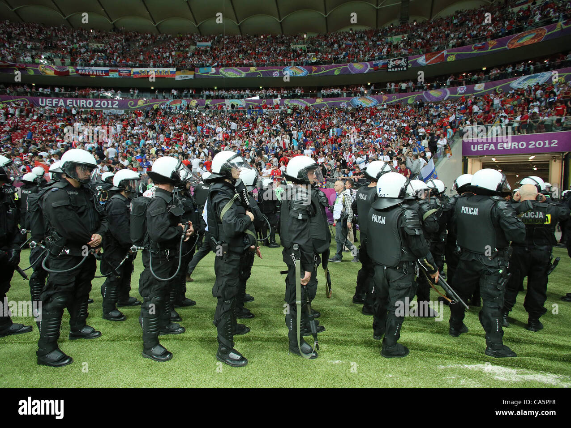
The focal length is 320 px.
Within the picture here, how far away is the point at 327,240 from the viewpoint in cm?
383

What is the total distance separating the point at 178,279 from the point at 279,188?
17.8ft

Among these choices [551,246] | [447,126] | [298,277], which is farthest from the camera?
[447,126]

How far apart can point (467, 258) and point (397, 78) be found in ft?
87.1

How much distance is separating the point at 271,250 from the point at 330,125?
15.9 meters

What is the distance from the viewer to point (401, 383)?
3238mm

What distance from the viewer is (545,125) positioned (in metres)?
12.4

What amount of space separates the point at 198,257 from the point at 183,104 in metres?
25.1

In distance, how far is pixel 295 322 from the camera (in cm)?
373

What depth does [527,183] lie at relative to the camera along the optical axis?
4.94 metres

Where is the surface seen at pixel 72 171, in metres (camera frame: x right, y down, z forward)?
(-2.36, -0.47, 3.58)

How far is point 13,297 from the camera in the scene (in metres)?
5.71

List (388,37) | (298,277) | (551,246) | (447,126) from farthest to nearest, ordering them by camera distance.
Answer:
(388,37) > (447,126) > (551,246) > (298,277)

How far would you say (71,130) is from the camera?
22.2m

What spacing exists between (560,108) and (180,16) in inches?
1397

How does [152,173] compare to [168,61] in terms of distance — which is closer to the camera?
[152,173]

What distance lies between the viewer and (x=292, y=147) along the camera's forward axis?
1766 cm

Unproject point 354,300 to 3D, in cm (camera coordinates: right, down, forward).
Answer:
(118, 146, 545)

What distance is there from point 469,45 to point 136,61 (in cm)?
2953

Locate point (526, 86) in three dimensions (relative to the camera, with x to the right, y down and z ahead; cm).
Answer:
(1382, -731, 1839)

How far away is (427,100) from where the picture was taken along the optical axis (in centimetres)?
2325

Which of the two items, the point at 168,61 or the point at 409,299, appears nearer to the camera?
the point at 409,299
